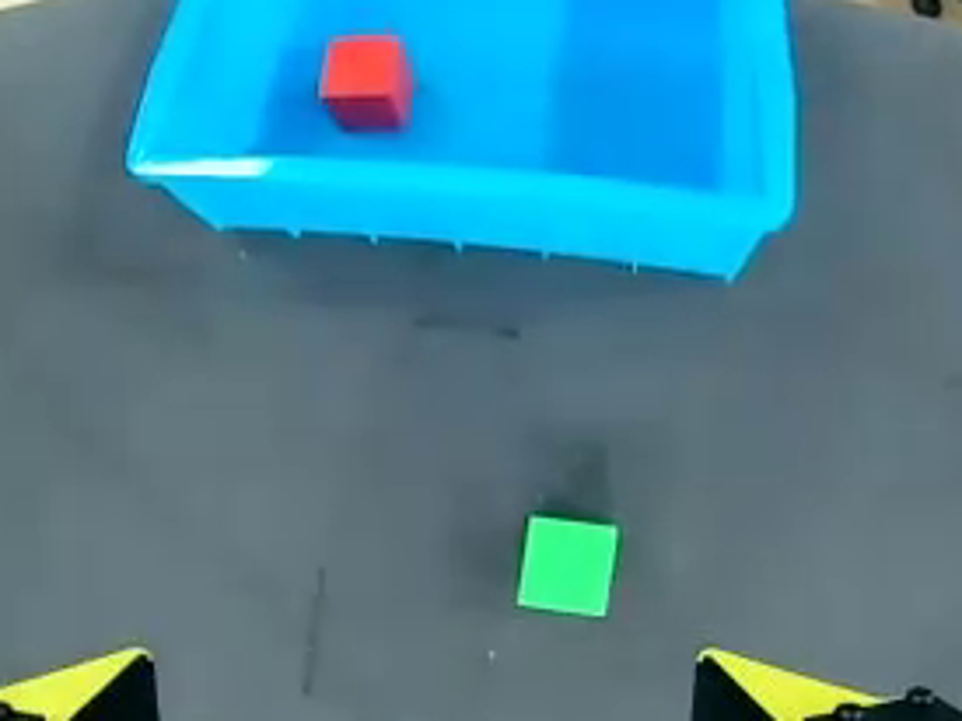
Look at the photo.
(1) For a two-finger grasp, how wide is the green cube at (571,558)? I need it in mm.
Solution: 30
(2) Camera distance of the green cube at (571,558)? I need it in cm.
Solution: 23.2
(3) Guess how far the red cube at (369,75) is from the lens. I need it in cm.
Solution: 27.0
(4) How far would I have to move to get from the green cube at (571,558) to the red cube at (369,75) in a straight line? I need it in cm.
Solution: 19.6
